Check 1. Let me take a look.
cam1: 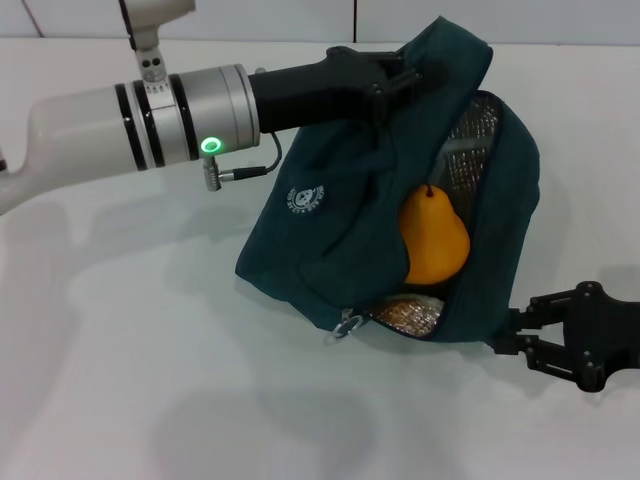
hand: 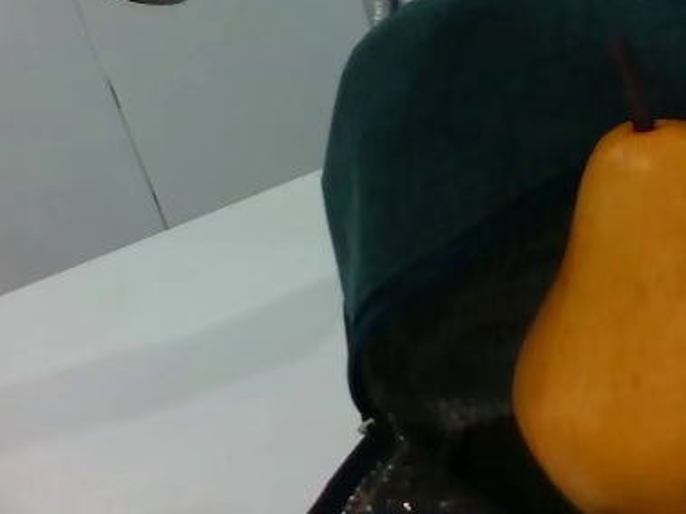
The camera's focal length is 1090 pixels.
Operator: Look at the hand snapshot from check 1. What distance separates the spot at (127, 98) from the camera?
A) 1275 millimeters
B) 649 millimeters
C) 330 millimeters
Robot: A) 1275 millimeters
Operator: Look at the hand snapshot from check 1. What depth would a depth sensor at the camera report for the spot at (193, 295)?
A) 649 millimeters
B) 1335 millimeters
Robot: A) 649 millimeters
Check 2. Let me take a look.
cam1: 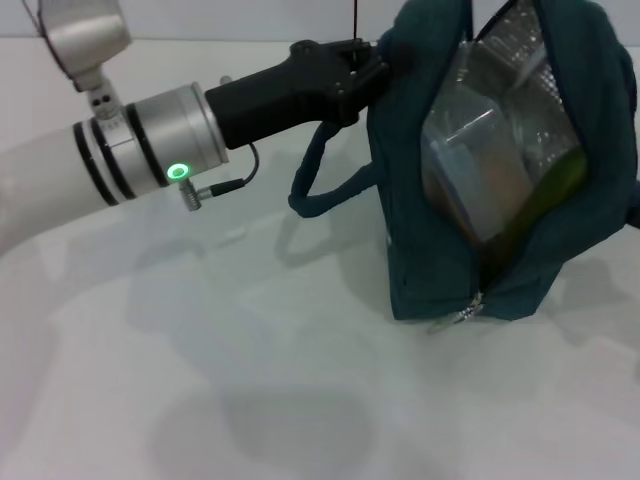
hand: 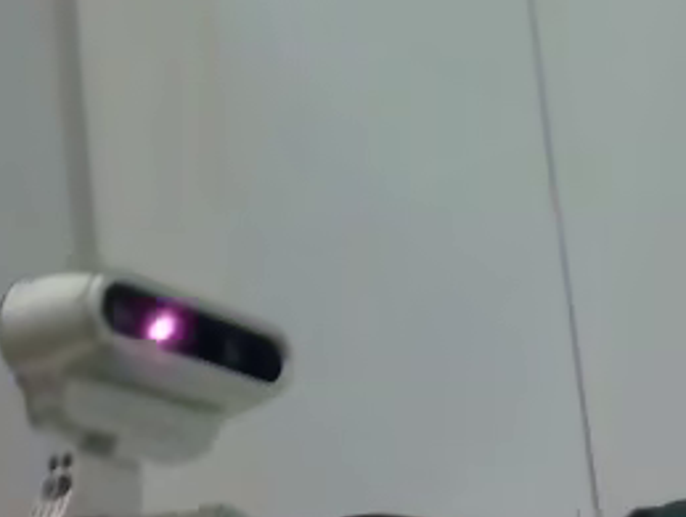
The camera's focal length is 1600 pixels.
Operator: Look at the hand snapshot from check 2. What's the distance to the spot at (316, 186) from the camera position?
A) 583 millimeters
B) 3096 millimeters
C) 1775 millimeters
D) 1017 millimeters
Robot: D) 1017 millimeters
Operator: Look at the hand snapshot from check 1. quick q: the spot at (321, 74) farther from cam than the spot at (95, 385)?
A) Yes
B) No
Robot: A) Yes
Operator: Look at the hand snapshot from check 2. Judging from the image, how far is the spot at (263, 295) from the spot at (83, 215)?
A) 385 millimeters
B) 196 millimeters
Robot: A) 385 millimeters
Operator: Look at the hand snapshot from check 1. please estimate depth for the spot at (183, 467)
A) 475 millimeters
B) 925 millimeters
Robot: A) 475 millimeters
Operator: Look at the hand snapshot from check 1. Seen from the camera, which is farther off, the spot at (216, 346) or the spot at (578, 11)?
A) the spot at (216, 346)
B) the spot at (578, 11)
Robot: A) the spot at (216, 346)
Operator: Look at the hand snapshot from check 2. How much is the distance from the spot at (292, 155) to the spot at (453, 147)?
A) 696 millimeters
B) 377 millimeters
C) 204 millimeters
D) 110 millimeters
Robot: C) 204 millimeters
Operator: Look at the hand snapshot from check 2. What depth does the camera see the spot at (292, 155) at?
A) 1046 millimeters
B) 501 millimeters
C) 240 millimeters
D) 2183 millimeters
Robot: A) 1046 millimeters
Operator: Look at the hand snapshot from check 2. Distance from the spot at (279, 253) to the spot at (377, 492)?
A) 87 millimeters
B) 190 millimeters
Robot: B) 190 millimeters
